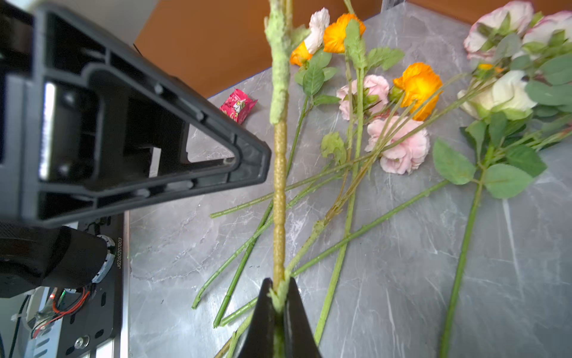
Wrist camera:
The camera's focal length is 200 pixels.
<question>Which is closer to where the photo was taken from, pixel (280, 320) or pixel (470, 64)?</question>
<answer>Pixel (280, 320).</answer>
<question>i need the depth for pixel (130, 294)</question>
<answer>25.8 cm.</answer>
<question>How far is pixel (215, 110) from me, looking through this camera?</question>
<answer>8.0 cm.</answer>
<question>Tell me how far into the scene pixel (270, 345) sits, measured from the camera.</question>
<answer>6.0 cm.</answer>
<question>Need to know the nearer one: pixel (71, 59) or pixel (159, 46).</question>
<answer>Pixel (71, 59).</answer>
